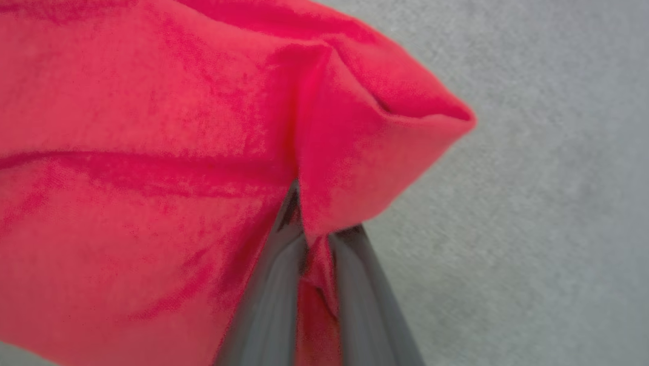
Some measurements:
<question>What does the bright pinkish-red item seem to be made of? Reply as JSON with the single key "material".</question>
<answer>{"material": "fabric"}</answer>
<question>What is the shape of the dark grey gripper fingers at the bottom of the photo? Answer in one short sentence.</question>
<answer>They are long and taper toward their tips.</answer>
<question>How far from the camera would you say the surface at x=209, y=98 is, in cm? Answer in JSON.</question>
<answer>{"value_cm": 10.6}</answer>
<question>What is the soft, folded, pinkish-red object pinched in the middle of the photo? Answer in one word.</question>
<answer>Cloth</answer>
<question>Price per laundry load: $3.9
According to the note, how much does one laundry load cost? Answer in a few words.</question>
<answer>$3.9 per load</answer>
